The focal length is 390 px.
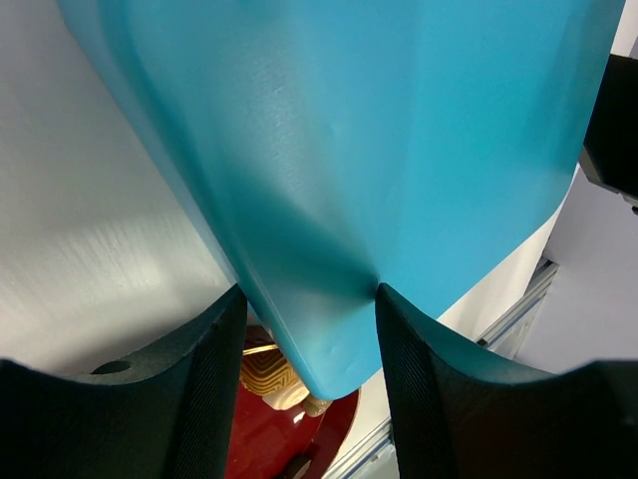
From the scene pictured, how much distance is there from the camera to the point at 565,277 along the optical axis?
67.1 cm

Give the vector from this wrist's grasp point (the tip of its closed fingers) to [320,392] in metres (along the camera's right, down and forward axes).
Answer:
(0.004, 0.044, 0.012)

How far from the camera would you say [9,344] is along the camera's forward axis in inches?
5.67

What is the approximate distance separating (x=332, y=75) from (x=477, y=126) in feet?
0.227

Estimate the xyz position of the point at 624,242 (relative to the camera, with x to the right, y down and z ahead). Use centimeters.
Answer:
(44.7, 0.2, 56.7)

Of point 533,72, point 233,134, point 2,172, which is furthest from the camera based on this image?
point 533,72

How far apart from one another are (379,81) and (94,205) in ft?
0.348

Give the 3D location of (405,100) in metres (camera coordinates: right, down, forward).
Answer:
(0.025, -0.041, 0.114)

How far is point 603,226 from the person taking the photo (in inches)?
22.78

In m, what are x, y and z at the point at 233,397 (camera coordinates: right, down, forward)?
(-0.026, 0.047, 0.117)

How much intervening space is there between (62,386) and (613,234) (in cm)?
70.4

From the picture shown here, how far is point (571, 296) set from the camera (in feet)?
2.226

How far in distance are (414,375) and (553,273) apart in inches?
27.55

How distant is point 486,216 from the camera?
17.6 centimetres

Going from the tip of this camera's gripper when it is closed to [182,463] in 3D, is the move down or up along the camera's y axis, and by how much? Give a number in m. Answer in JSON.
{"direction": "down", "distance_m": 0.025}

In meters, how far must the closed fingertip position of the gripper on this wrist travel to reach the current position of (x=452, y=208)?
0.064

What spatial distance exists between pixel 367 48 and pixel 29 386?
3.76 inches

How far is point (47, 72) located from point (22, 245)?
0.189 ft

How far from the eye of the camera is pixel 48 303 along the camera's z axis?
145 mm

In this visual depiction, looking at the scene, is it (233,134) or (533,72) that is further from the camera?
(533,72)

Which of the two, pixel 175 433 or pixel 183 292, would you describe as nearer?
pixel 175 433

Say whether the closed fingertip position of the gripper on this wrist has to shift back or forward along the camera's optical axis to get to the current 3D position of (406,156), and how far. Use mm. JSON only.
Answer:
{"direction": "back", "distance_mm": 25}

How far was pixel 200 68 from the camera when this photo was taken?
79 mm

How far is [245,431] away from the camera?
276 mm

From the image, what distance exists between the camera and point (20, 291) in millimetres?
137

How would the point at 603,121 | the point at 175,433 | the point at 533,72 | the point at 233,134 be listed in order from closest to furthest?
the point at 175,433, the point at 233,134, the point at 533,72, the point at 603,121

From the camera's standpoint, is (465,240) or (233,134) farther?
(465,240)
